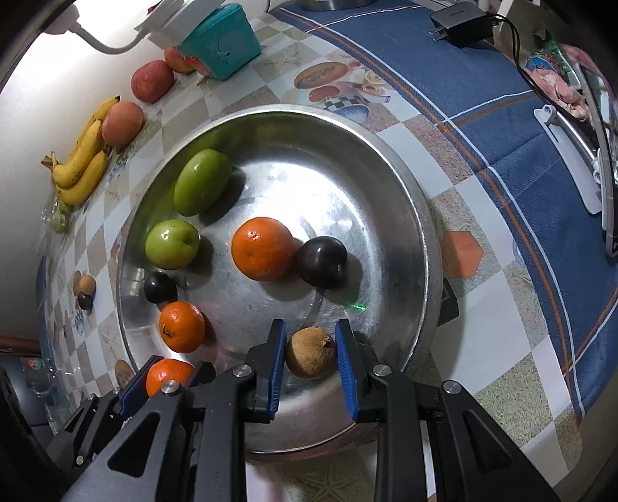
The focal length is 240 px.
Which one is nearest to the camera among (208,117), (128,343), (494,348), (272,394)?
(272,394)

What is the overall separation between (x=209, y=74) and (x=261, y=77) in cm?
8.5

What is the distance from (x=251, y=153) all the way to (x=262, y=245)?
0.090m

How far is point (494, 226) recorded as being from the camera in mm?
116

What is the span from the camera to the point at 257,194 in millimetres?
165

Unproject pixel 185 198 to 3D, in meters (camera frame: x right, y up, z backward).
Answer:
(-0.089, 0.048, -0.151)

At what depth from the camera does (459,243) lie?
122 millimetres

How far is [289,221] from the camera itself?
0.155 m

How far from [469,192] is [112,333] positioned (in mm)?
366

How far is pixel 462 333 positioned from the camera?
0.376 ft

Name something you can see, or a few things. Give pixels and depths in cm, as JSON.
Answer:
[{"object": "round metal basin", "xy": [390, 185], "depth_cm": 11.3}, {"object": "small brown fruit", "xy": [311, 353], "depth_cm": 10.5}]

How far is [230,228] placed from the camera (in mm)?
168

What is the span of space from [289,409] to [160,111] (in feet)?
1.271

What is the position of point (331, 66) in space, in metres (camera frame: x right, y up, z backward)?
(0.023, 0.190, -0.167)

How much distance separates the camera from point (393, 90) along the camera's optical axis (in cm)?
14.7

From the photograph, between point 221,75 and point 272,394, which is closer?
point 272,394

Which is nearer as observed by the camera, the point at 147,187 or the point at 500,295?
the point at 500,295

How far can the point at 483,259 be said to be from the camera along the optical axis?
0.382 feet
